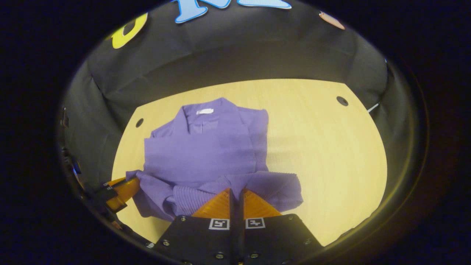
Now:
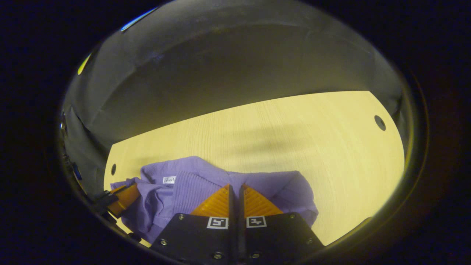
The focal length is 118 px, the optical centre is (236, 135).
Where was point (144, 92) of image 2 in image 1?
[188, 67]
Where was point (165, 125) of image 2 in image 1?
[195, 90]
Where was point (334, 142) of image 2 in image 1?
[296, 101]
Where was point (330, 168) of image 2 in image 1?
[291, 111]
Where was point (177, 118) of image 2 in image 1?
[206, 86]
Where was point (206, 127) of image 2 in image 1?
[225, 91]
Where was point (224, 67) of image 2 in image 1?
[240, 61]
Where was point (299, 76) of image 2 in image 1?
[281, 68]
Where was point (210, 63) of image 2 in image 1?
[234, 57]
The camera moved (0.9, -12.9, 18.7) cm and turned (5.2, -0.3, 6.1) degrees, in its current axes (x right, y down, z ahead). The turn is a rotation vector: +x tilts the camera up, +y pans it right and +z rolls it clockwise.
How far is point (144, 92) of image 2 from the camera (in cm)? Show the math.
Match in image 1: (188, 67)
Lens distortion: too large to triangulate
Depth by eye ≈ 20.2 cm
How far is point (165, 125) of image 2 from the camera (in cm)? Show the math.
Match in image 1: (195, 90)
Lens distortion: too large to triangulate
Depth by eye ≈ 30.2 cm
